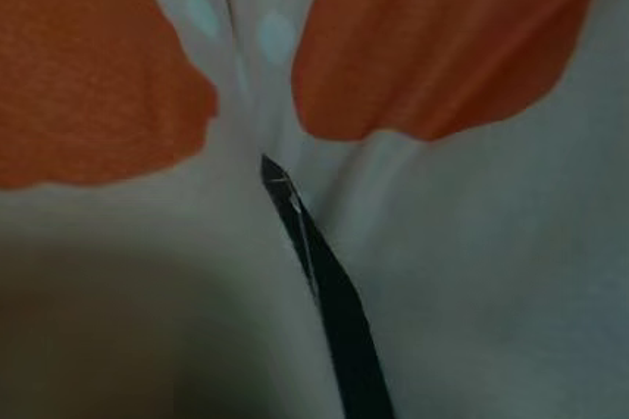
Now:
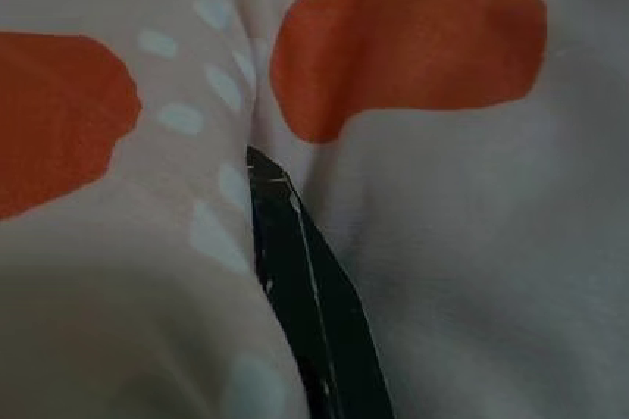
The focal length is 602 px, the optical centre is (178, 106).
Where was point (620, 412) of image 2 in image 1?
out of view
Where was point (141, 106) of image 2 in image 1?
moved
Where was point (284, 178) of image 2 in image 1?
on the gripper
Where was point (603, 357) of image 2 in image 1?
out of view
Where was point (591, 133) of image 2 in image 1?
out of view
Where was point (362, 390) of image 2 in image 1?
on the gripper
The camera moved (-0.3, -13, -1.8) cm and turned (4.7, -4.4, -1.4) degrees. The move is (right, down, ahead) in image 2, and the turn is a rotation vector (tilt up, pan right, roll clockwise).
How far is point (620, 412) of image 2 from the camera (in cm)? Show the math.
Same point in image 1: out of view, so can't triangulate
Depth: about 6.3 cm
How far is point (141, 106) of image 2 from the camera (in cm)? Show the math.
Same point in image 1: it moved, so can't triangulate
Depth: about 7.4 cm
